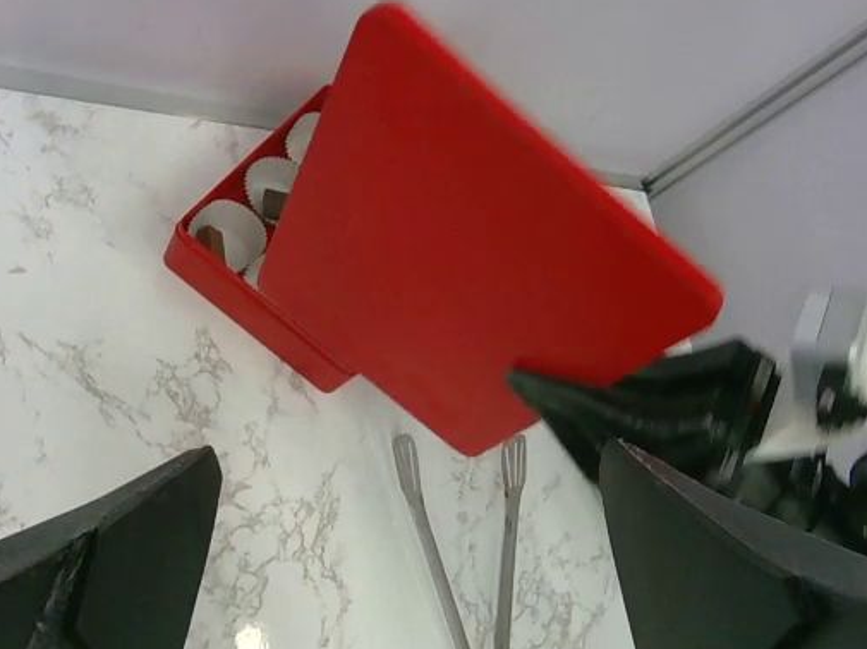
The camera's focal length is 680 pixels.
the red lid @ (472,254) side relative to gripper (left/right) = Right
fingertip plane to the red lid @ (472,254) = 7in
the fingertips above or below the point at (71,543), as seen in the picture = Above
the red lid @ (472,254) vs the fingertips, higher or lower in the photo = Higher
